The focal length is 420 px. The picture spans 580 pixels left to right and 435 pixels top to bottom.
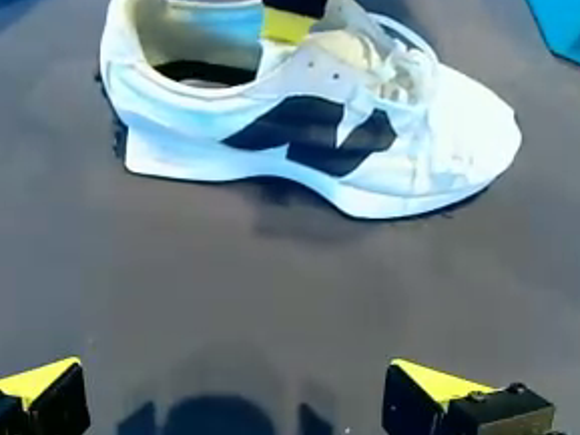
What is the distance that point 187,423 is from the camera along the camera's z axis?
0.22 metres

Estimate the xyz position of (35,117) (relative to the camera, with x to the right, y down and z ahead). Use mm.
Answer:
(-203, -82, 288)

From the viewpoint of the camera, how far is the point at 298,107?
0.22 metres

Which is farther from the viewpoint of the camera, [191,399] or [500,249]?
[500,249]

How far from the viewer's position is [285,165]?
10.41 inches

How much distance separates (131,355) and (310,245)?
0.436ft

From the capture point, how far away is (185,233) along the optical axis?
0.27 meters

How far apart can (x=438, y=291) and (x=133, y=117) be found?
0.23 metres

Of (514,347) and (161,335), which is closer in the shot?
(161,335)

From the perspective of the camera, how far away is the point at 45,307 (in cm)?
23.5

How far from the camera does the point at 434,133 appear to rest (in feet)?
0.81

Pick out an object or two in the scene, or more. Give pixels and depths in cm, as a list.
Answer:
- shoe (310, 113): 22.3 cm

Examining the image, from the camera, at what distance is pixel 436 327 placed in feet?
0.86

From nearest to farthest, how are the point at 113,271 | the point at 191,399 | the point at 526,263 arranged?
the point at 191,399 < the point at 113,271 < the point at 526,263

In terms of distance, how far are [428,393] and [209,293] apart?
187mm

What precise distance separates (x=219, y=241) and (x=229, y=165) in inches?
1.95

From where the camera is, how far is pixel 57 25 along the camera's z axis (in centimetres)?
32.9

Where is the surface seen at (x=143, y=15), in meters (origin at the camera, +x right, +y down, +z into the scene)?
(-0.080, -0.115, 0.207)
